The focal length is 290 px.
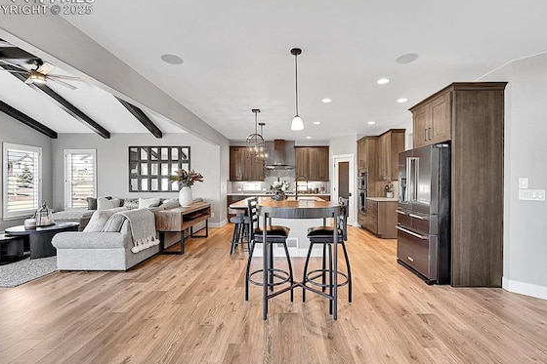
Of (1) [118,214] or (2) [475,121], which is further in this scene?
(1) [118,214]

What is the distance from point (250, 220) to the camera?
3.37 meters

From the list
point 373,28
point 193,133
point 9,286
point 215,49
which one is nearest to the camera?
point 373,28

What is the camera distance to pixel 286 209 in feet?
9.22

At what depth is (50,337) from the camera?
249 cm

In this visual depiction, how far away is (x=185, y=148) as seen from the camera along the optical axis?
8.45 m

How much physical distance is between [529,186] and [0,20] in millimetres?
4923

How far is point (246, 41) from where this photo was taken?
9.57ft

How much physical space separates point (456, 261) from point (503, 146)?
1486mm

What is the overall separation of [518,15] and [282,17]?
6.38 ft

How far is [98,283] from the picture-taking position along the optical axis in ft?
12.5

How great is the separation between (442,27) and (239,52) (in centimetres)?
195

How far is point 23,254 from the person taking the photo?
17.2 feet

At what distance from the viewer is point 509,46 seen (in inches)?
116

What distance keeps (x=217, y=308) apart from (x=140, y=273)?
6.00 ft

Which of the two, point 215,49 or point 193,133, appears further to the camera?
point 193,133

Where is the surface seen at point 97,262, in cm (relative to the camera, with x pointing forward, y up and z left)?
(430, -116, 252)

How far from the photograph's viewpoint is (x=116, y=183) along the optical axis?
8495 millimetres

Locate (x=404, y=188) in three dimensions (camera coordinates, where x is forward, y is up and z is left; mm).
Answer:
(4339, -103, -1979)

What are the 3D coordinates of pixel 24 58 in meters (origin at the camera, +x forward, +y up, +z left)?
(4.21, 1.70, 3.40)

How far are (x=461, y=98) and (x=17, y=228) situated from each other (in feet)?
23.9

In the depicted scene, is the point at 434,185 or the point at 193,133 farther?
the point at 193,133

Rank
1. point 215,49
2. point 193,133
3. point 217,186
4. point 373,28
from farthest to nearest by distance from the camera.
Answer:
1. point 217,186
2. point 193,133
3. point 215,49
4. point 373,28
